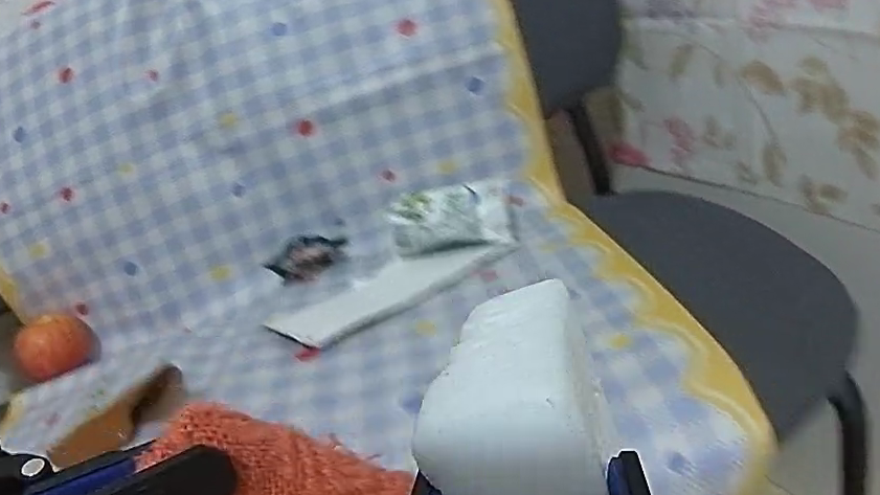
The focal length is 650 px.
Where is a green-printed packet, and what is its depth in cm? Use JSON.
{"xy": [448, 219], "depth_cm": 53.7}
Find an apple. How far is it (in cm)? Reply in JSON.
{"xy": [52, 344], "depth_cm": 49.5}
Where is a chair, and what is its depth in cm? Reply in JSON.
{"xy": [730, 271], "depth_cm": 40.1}
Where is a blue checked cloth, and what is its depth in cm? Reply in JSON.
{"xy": [228, 104], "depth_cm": 52.3}
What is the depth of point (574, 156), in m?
0.644
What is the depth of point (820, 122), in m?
0.532
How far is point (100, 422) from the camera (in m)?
0.364
